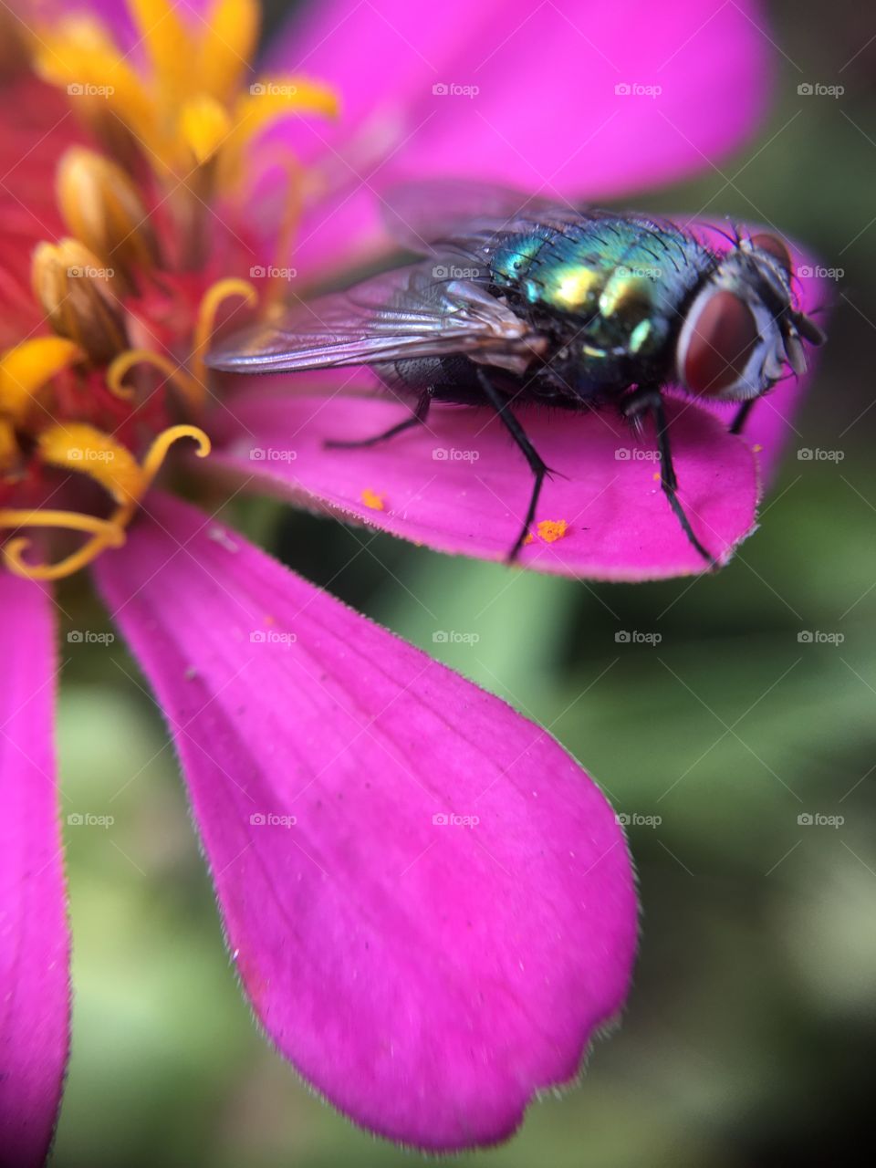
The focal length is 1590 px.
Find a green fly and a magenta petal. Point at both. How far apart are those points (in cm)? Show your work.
Green fly: pixel (550, 318), depth ≈ 2.7 cm
Magenta petal: pixel (376, 842), depth ≈ 2.6 cm
Gap in the image plane ≈ 0.9 cm
Depth gap = 2.7 − 2.6 = 0.1 cm
Straight-line distance = √(gap in the image plane² + depth gap²) = √(0.9² + 0.1²) = 0.9 cm
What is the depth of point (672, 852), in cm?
3.0
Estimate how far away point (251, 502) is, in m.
0.03
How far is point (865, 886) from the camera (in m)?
0.03
